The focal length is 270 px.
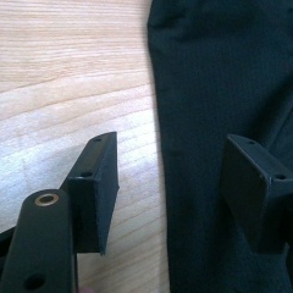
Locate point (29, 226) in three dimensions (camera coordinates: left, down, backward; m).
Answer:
(0.026, 0.018, -0.058)

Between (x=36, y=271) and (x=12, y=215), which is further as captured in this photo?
(x=12, y=215)

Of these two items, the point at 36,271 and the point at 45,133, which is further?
the point at 45,133

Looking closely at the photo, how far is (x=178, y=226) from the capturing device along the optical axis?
0.363ft

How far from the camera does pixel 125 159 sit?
0.119m

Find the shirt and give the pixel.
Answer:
(284, 78)

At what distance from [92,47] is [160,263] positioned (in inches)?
4.53

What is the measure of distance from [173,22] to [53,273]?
166mm

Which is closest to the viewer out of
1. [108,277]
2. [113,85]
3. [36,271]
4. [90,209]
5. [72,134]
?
[36,271]

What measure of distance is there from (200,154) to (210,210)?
2.6 cm

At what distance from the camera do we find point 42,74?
12.7 cm

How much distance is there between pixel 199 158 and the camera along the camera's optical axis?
4.58 inches

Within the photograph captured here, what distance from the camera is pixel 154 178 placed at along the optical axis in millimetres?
119

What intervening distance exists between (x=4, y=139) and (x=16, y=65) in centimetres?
4.1

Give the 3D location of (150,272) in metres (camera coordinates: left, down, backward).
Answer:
(-0.002, 0.048, -0.099)

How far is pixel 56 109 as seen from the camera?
12.1 cm

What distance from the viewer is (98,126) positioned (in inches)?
4.83

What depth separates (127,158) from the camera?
12.0 cm
